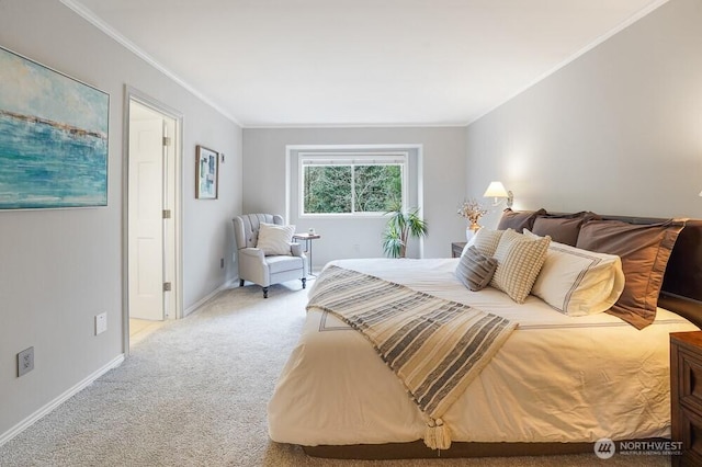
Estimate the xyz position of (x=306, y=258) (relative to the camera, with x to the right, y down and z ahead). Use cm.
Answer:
(-62, 35, 480)

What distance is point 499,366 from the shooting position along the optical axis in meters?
1.46

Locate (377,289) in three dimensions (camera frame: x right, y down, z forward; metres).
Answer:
(0.17, 0.37, 2.21)

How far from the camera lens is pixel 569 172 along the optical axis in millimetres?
2938

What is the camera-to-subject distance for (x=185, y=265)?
363cm

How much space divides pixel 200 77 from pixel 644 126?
371cm

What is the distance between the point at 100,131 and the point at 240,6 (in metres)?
1.25

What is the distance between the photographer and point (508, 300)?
6.43 ft

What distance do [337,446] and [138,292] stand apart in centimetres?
295

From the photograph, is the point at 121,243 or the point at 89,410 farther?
the point at 121,243

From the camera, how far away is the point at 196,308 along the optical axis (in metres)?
3.81

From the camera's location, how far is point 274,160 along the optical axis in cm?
547

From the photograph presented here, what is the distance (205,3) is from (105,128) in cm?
108

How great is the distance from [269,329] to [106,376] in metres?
1.25

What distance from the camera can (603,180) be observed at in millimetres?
2566

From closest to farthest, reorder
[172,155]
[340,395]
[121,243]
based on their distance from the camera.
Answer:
1. [340,395]
2. [121,243]
3. [172,155]

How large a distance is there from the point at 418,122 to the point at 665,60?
332cm

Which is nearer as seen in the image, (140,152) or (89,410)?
(89,410)

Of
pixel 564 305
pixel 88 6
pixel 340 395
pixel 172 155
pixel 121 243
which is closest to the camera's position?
pixel 340 395

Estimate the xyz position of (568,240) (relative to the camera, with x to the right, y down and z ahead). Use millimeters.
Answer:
(1490, 49, 2334)

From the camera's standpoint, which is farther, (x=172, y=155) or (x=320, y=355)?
(x=172, y=155)

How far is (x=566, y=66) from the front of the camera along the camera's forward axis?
2.96m

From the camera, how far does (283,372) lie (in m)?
1.54
